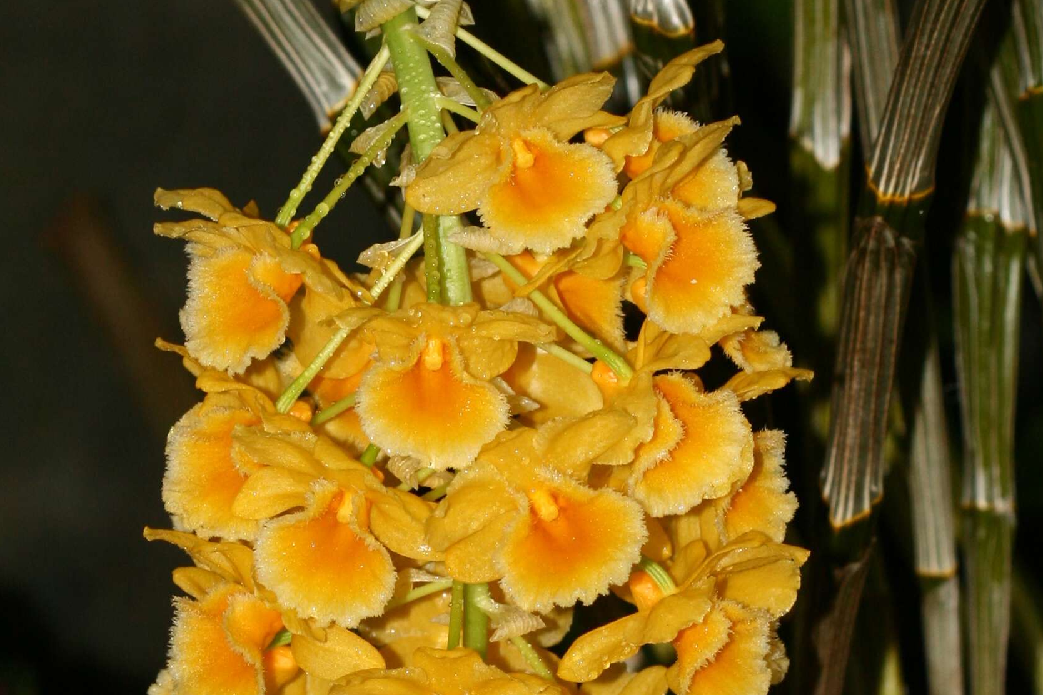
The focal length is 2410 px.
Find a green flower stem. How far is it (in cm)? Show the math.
Position in the image: (332, 137)
Opposite edges: (279, 225), (387, 49)
Size in pixels = √((387 - 279)² + (225 - 49)²) = 206 px
True size ≈ 3.4 cm
Distance from the camera = focal length × true size / size in pixels = 2410 × 3.4 / 206 = 39.8 cm
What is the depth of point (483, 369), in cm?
37.4
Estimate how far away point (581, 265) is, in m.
0.384
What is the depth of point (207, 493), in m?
0.395
